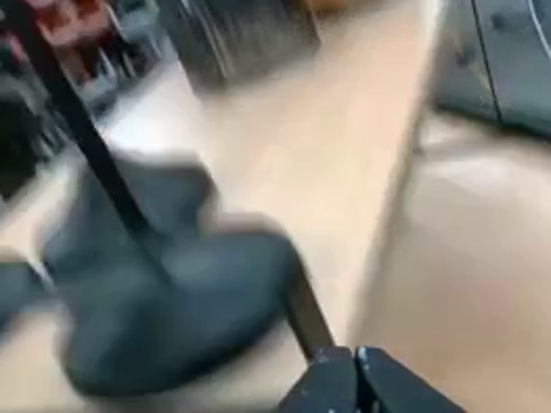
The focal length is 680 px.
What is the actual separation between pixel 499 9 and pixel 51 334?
3.611 m

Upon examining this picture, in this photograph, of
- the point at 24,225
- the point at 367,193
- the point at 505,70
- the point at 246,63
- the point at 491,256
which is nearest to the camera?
the point at 367,193

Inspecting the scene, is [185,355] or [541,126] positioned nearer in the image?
[185,355]

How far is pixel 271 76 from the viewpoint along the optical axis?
1.158ft

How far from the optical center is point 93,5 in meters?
2.255

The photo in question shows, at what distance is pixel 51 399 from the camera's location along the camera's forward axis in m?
0.167

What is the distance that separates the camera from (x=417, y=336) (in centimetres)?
36.2

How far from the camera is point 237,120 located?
313 mm

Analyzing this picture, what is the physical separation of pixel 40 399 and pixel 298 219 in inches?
3.50

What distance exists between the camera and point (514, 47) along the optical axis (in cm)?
318.2

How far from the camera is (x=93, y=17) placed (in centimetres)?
226.7

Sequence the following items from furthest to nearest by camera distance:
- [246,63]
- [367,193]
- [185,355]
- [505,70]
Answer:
[505,70]
[246,63]
[367,193]
[185,355]

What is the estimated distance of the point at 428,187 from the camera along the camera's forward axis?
50.1cm

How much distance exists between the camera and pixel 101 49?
90.95 inches

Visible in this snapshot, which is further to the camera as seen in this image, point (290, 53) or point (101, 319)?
point (290, 53)

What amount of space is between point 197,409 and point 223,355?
1.3cm

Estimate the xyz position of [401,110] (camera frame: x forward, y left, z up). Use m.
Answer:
(0.252, -0.046, 0.035)

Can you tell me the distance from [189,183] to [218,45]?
5.15 inches

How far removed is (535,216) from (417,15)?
152 millimetres

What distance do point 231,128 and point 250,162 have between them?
0.048 metres

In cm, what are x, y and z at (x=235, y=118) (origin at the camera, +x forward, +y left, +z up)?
(31.4, 1.8, 4.0)

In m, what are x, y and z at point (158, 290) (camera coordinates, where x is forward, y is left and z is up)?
(0.170, 0.030, -0.021)

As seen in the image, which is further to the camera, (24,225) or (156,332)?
(24,225)
